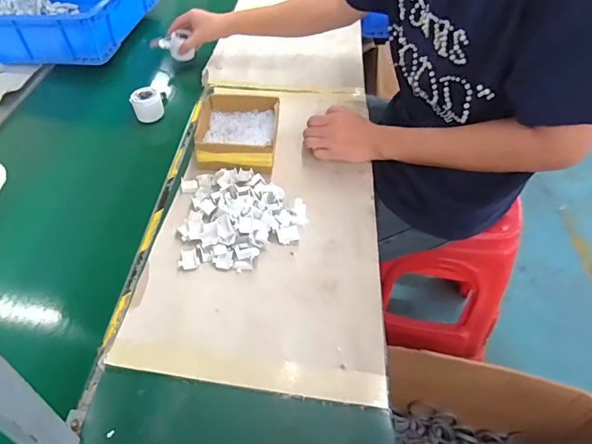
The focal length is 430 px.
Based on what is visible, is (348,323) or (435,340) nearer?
(348,323)

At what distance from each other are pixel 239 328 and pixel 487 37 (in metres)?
0.51

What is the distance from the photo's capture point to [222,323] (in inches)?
21.38

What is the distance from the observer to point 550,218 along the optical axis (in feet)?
5.83

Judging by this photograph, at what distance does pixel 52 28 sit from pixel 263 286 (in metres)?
0.81

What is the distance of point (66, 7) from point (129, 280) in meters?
1.08

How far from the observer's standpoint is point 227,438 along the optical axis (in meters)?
0.46

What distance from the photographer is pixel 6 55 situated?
0.99m

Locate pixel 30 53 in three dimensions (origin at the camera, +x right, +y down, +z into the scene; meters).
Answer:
(-0.658, -0.416, 0.970)

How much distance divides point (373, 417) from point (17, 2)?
1.45m

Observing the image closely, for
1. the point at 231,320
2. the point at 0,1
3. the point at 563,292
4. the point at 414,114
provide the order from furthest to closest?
the point at 563,292 > the point at 0,1 > the point at 414,114 > the point at 231,320

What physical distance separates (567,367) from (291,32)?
1.31 metres

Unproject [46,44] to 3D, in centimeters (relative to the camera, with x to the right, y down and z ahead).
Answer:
(-60.4, -42.9, 95.2)

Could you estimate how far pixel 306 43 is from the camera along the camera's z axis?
3.616 feet

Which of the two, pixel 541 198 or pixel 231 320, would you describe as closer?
pixel 231 320

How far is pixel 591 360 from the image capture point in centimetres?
144.4

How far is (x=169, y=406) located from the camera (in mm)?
469

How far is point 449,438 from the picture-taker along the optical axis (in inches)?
44.88

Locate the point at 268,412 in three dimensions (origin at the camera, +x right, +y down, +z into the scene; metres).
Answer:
(-0.034, 0.209, 0.479)

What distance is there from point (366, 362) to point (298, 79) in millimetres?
662

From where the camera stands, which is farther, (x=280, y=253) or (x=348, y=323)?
(x=280, y=253)

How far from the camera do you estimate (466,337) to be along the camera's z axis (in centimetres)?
115.2

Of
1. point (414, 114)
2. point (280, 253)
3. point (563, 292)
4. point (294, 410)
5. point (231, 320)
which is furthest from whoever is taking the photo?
point (563, 292)
